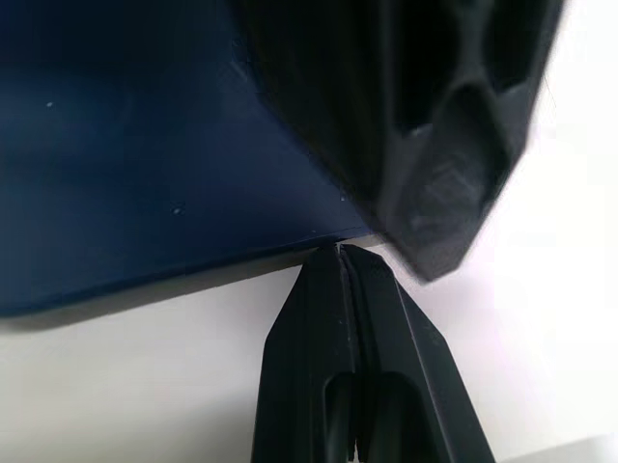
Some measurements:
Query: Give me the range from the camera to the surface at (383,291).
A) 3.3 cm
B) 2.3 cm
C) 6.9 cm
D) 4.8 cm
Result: C
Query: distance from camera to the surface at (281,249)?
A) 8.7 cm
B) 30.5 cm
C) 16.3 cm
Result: A
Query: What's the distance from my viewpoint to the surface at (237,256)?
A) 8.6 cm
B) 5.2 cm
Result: A
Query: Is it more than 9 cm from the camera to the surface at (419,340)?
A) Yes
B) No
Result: B
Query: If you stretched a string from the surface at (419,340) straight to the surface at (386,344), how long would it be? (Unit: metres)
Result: 0.008 m
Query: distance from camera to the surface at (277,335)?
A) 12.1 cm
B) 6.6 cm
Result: B
